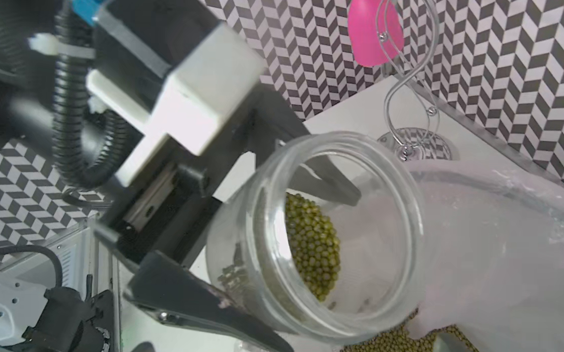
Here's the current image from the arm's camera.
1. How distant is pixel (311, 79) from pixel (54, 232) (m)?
0.674m
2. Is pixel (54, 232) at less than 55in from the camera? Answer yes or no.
yes
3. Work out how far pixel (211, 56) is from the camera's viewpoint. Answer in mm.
105mm
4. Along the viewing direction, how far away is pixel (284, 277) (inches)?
5.0in
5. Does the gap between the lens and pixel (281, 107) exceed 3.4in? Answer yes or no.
yes
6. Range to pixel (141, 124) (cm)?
11.7cm
